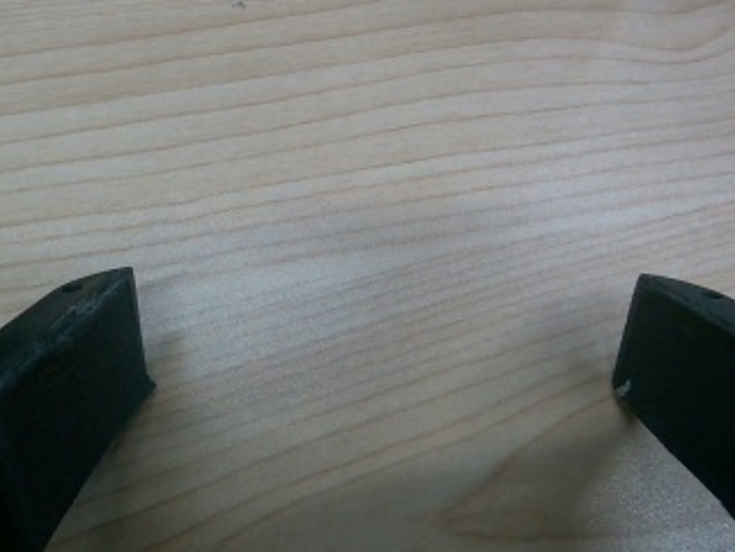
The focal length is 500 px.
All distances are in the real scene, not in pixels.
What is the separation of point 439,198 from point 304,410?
56mm

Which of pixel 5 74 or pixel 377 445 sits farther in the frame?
pixel 5 74

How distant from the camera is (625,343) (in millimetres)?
87

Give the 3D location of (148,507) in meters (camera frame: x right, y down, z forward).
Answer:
(-0.038, 0.040, 0.083)

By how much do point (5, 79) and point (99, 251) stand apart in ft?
0.199

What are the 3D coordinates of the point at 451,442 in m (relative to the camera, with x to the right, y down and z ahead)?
(0.015, 0.031, 0.093)

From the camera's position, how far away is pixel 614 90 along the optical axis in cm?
13.3

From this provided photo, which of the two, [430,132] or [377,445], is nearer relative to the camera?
[377,445]

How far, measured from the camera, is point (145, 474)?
8.5 cm

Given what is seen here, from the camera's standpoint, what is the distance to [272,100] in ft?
0.407

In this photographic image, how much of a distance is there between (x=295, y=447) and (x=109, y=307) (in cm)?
4.1

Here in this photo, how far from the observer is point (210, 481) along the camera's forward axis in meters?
0.086

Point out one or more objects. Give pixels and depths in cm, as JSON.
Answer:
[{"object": "pale wooden worktop", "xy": [361, 173], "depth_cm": 11.6}]

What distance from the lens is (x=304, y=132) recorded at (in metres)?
0.120

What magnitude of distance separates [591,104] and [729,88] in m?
0.038

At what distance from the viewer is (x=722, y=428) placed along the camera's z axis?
71 millimetres

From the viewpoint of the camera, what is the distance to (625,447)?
0.095 metres
